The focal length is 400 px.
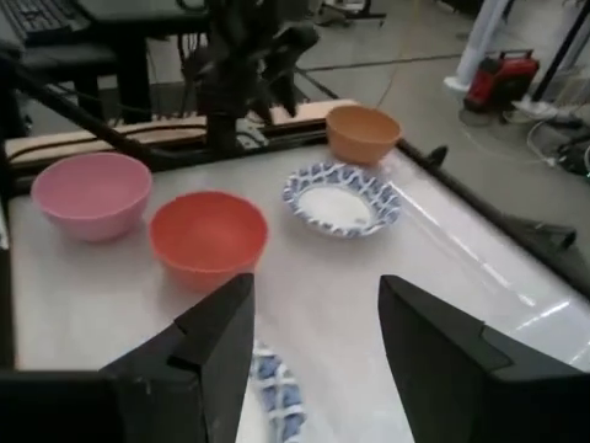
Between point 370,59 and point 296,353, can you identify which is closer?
point 296,353

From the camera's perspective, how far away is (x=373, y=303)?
54.2cm

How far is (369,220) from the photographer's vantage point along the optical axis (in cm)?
64.6

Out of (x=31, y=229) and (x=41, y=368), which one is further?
(x=31, y=229)

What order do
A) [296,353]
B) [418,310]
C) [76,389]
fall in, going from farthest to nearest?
[296,353], [418,310], [76,389]

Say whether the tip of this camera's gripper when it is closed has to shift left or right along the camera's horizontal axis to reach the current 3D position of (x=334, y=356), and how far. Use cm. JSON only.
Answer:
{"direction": "right", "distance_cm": 4.1}

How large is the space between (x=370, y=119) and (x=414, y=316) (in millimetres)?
812

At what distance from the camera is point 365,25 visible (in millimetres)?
4009

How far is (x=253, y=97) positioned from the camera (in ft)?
1.48

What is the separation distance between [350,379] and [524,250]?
0.40 meters

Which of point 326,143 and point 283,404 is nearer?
point 283,404

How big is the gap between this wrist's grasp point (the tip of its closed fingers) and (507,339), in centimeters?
5.0

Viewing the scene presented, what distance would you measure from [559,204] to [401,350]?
8.139 feet

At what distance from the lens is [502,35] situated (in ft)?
10.73

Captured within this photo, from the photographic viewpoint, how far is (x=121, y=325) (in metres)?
0.45

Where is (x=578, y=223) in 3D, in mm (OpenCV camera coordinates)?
(1440, 9, 2056)

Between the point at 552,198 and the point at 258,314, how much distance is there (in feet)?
7.28

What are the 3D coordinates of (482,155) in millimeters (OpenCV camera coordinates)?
(1117, -393, 2402)

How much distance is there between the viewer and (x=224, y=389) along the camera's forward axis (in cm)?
7.1

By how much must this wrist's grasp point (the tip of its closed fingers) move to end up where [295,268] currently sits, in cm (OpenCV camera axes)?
(-0.6, 4.8, 45.5)

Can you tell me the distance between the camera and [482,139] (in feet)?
8.37

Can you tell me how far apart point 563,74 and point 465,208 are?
276.9 centimetres

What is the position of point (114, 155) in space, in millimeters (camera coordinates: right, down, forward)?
(-262, -95, 562)

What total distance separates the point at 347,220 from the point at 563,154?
2319 millimetres

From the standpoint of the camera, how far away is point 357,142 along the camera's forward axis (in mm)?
738

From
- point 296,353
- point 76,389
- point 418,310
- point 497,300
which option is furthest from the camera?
point 497,300

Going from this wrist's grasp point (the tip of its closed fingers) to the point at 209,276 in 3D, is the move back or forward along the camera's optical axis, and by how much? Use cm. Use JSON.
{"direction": "forward", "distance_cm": 33.6}
